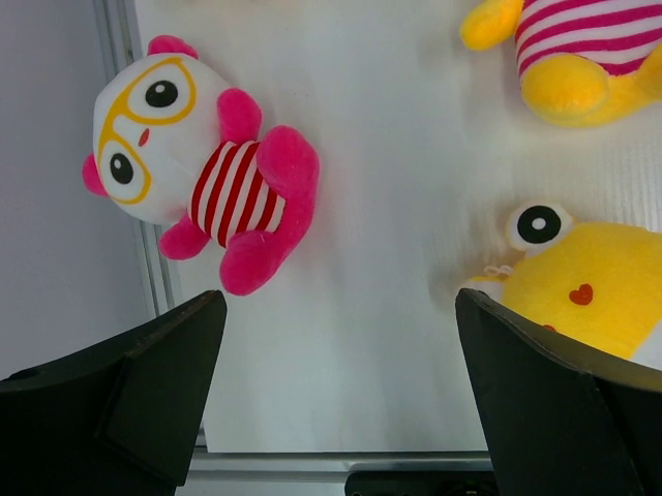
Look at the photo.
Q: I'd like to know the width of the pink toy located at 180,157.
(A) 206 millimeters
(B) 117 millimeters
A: (B) 117 millimeters
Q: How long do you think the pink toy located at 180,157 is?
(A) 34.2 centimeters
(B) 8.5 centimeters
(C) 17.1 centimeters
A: (C) 17.1 centimeters
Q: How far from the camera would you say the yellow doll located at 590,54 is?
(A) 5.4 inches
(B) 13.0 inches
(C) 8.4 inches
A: (C) 8.4 inches
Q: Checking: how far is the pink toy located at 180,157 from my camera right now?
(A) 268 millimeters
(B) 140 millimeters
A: (A) 268 millimeters
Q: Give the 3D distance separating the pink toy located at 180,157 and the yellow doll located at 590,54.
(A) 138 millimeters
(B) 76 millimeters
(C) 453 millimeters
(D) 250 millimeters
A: (D) 250 millimeters
